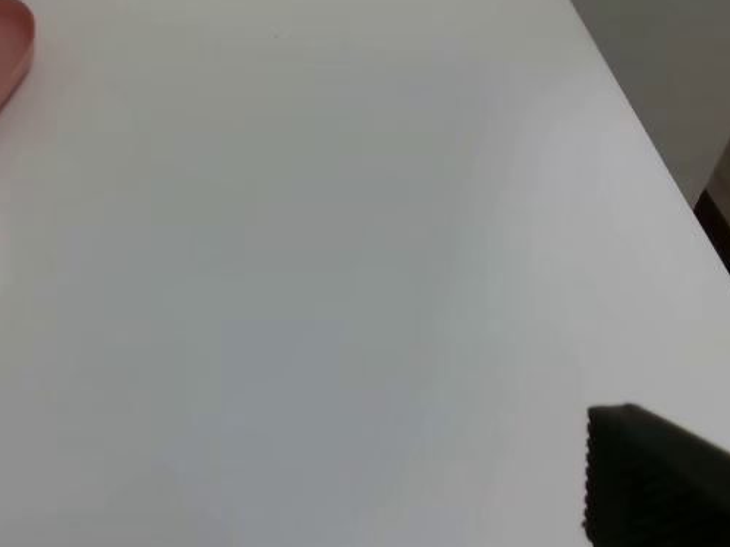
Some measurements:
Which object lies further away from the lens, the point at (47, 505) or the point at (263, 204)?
point at (263, 204)
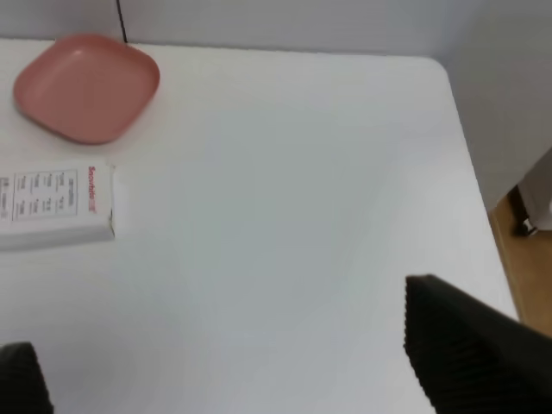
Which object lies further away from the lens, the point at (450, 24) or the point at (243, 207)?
point at (450, 24)
